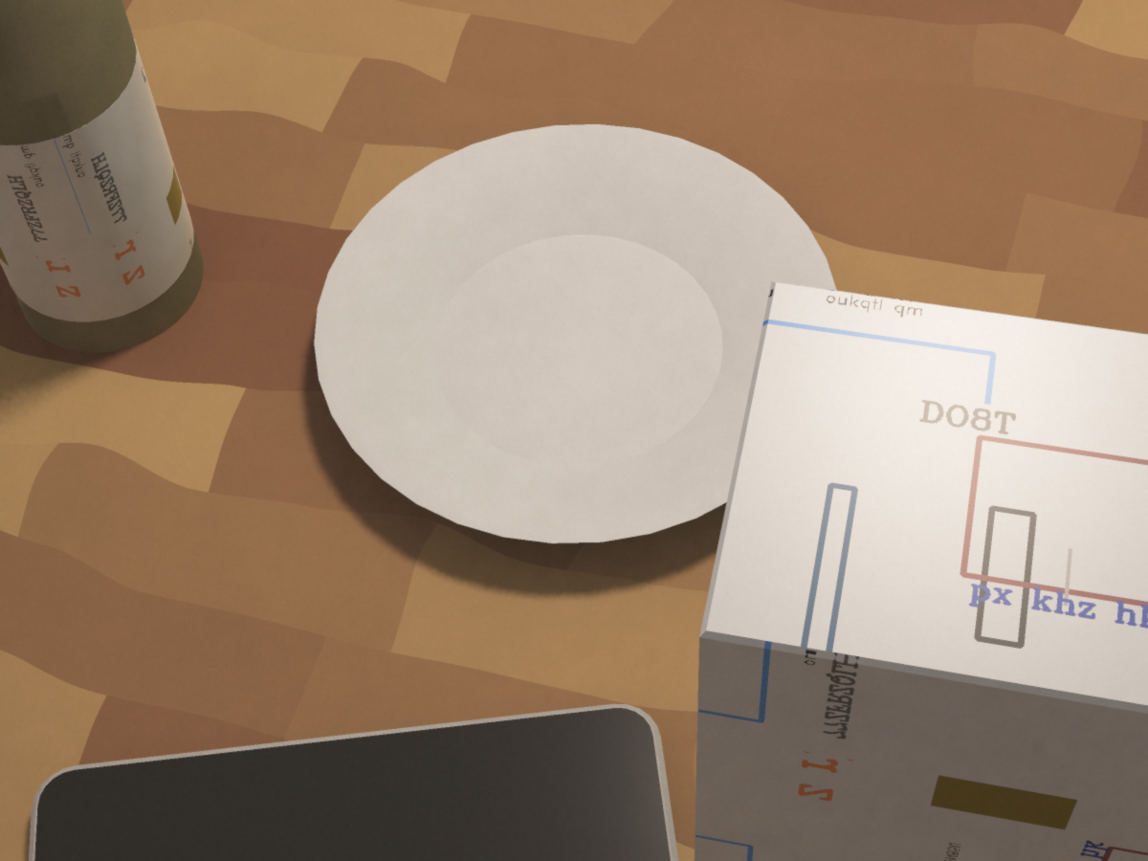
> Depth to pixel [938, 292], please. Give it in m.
0.571 metres
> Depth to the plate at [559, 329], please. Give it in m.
0.565 metres
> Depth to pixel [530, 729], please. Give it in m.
0.488 metres
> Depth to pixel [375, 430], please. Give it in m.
0.534 metres
